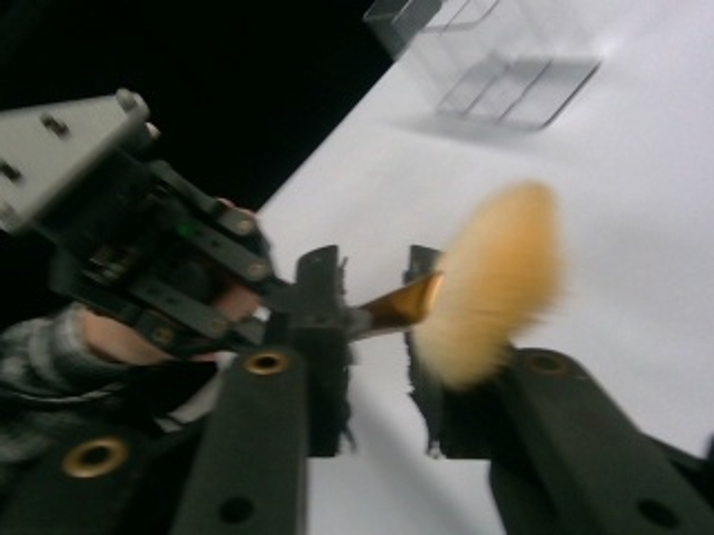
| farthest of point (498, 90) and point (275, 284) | point (498, 90) |
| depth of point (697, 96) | 10.0in |
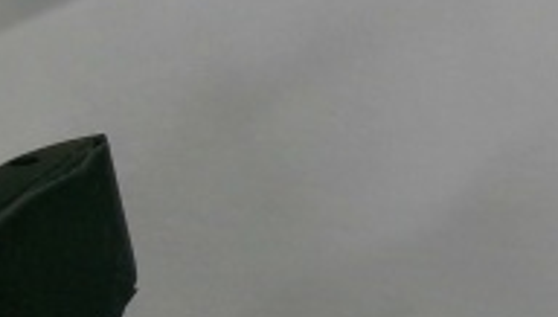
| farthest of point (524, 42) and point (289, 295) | point (524, 42) |
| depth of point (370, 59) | 7.8in |
